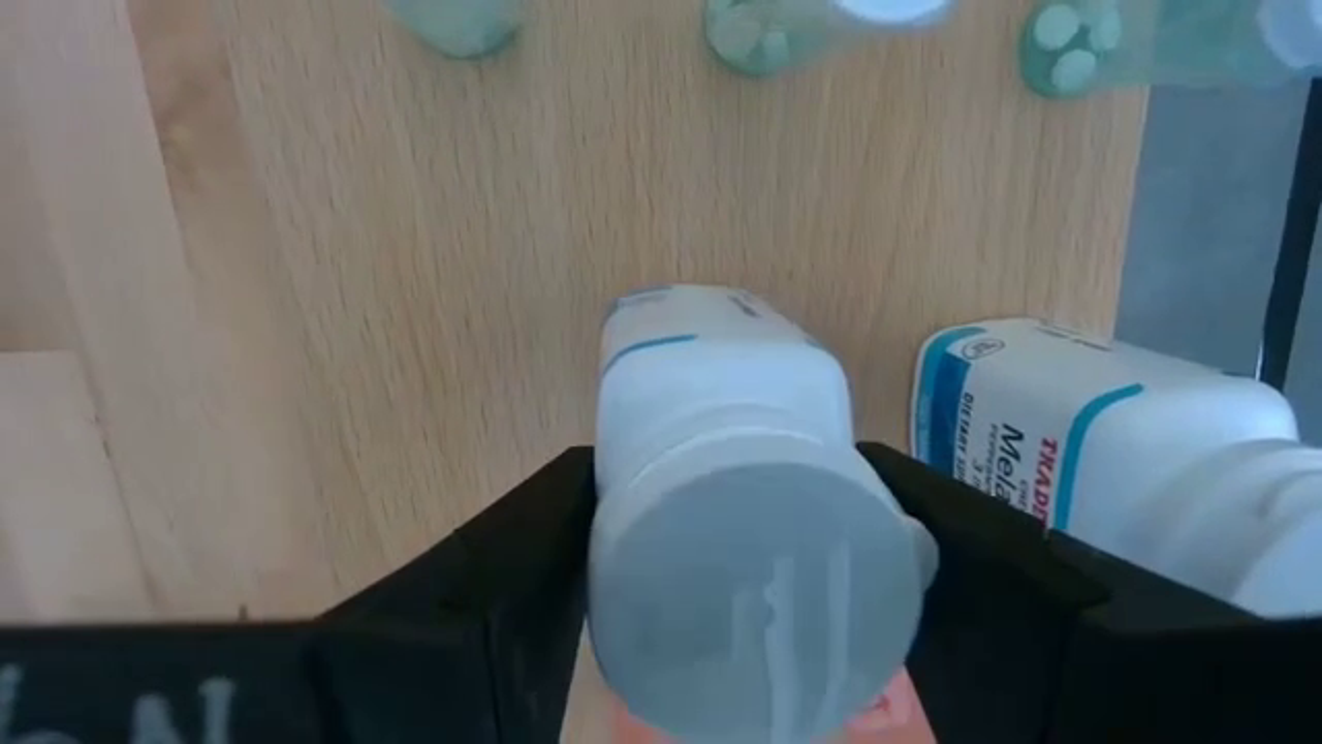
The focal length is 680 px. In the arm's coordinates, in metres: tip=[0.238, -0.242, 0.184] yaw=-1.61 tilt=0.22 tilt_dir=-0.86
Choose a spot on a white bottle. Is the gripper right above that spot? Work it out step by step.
White bottle: pixel (765, 561)
Spot straight below the gripper: (726, 486)
Error right in the image ≈ -0.005 m (measured in the arm's xy plane; from this camera angle, the point appears right of the landing spot)
Error up in the image ≈ 0.007 m (measured in the arm's xy plane; from this camera angle, the point appears below the landing spot)
Image right, in the arm's axes = (cos(yaw), sin(yaw)) = (cos(-1.61), sin(-1.61)) = (-0.039, -0.999)
Image up, in the arm's axes = (-sin(yaw), cos(yaw)) = (0.999, -0.039)
Move = error right * image right + error up * image up = -0.005 * (-0.039, -0.999) + 0.007 * (0.999, -0.039) = (0.007, 0.005) m
New position = tip + move = (0.238, -0.242) + (0.007, 0.005) = (0.245, -0.237) m
Distance to move = sqrt(0.007^2 + 0.005^2) = 0.009 m
Lined up (within 0.02 m)? 0.009 < 0.02, so yes
